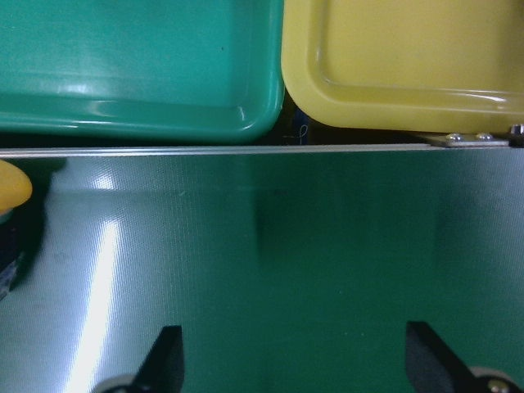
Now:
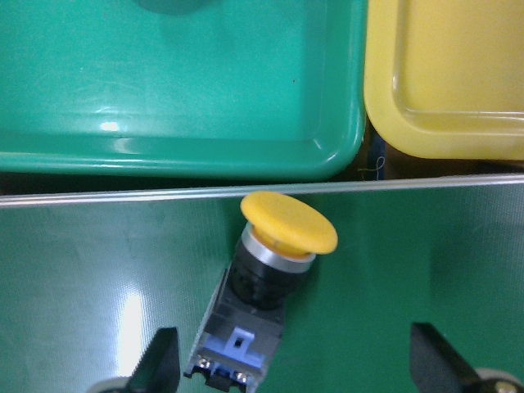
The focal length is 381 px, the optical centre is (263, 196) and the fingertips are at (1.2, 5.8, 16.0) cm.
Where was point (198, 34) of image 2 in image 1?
out of view
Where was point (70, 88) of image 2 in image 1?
[2, 46]
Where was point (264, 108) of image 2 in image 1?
[194, 74]
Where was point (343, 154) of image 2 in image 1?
[264, 120]
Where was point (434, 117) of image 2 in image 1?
[350, 89]
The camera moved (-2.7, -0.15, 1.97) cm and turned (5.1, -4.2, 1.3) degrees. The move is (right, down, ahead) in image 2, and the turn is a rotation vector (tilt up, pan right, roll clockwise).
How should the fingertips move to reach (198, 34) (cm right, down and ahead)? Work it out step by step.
Same point in image 1: out of view, so can't triangulate
Depth by eye ≈ 22.0 cm
Right of the camera = (x - centre x) · depth / focal length = (198 - 263) · 22.0 / 381 = -3.8 cm
Down from the camera = (y - centre y) · depth / focal length = (34 - 196) · 22.0 / 381 = -9.4 cm
Offset = (right, down, depth) - fingertips = (-3.8, -9.4, 22.0) - (1.2, 5.8, 16.0) = (-5.0, -15.2, 6.0) cm
Is that point where the fingertips would close? no
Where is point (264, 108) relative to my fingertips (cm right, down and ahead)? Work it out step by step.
Same point in image 1: (194, 74)
Lens distortion: small
Corrected for the turn = (194, 74) rotated by (-5.1, 4.2, -1.3) degrees = (222, 113)
Parallax in x = 222 - 264 = -42 px
Pixels from centre = 222 - 263 = -41 px
Depth = (focal length · move right - pixels from centre · move ahead) / parallax = (381 · (-2.7) - (-41) · 1.97) / (-42) = (-1028.7 - (-80.77)) / (-42) = -947.93 / (-42) = 22.6 cm
Right of the camera = (x - centre x) · depth / focal length = (264 - 263) · 22.6 / 381 = 0.1 cm
Down from the camera = (y - centre y) · depth / focal length = (108 - 196) · 22.6 / 381 = -5.2 cm
Offset = (right, down, depth) - fingertips = (0.1, -5.2, 22.6) - (1.2, 5.8, 16.0) = (-1.1, -11.0, 6.6) cm
Is that point where the fingertips would close? no
